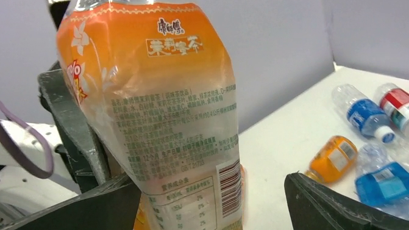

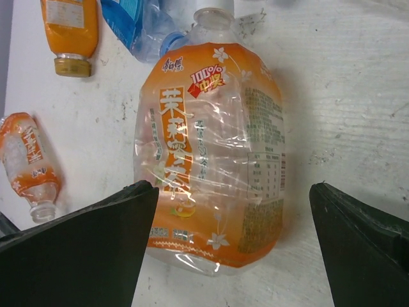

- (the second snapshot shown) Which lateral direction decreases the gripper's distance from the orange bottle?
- Left
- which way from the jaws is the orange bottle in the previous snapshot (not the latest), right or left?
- Right
